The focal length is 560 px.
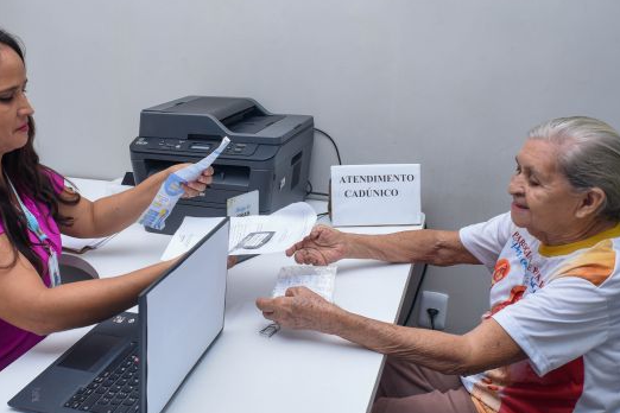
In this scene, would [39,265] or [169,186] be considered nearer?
[39,265]

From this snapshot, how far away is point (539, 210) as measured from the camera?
1.16 meters

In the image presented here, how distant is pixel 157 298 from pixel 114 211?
850 millimetres

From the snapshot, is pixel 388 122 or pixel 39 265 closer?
pixel 39 265

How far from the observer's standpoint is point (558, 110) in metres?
1.76

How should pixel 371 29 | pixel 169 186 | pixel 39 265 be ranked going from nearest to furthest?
pixel 39 265 → pixel 169 186 → pixel 371 29

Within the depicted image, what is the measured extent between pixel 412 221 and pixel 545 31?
0.68 m

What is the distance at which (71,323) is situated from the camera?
40.8 inches

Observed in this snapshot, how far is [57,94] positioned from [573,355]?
6.62ft

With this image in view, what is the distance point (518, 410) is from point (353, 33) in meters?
1.21

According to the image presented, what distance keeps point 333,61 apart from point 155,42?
2.22ft

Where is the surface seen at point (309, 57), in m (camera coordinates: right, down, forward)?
(0.00, -0.51, 1.91)

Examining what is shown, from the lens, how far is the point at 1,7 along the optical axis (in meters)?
2.16

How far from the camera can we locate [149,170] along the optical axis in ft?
5.73

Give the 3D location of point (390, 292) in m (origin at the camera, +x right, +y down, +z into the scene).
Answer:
(0.19, 0.21, 1.36)

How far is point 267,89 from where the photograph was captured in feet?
6.53

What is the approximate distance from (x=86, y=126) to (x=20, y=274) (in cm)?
134

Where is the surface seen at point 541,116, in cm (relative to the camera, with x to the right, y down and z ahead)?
(70, -28, 178)

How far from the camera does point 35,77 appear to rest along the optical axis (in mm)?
2200

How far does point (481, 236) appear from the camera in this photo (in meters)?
1.49

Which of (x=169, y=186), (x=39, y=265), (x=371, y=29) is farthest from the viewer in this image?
(x=371, y=29)

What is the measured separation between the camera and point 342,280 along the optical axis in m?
1.41

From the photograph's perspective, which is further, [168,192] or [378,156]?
[378,156]
